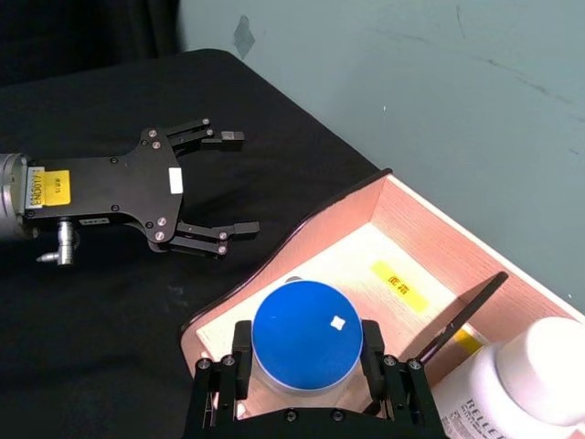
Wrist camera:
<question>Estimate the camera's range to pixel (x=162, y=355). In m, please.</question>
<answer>0.304 m</answer>
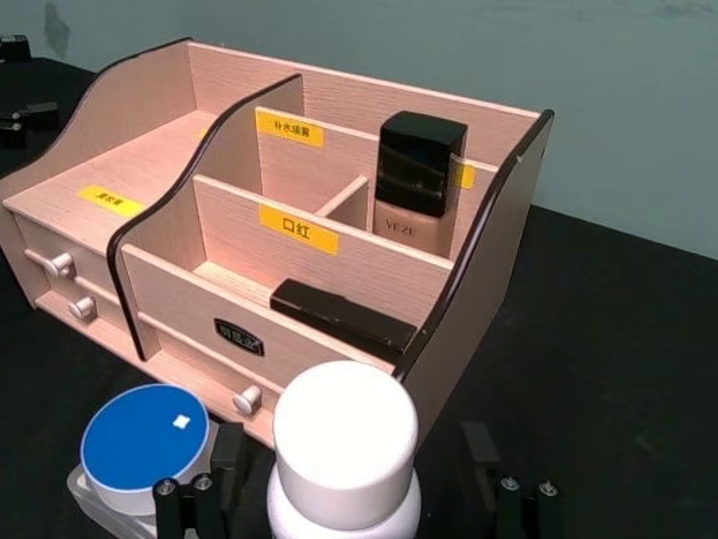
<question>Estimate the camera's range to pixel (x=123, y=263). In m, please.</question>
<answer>0.271 m</answer>
